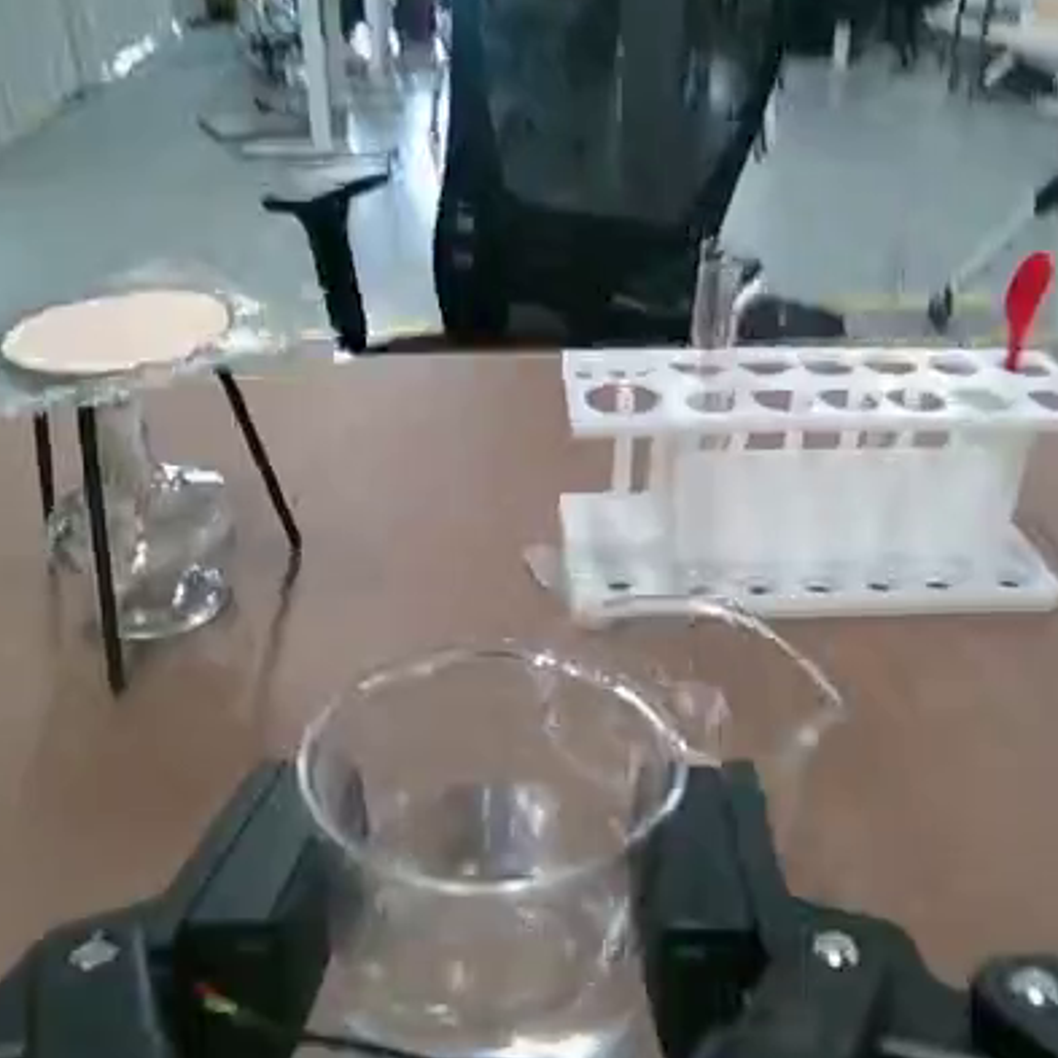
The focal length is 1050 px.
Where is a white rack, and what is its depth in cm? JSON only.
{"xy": [790, 480], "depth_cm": 44.4}
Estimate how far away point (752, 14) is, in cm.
129.6
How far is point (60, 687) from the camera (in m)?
0.413
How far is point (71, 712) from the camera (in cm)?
40.0
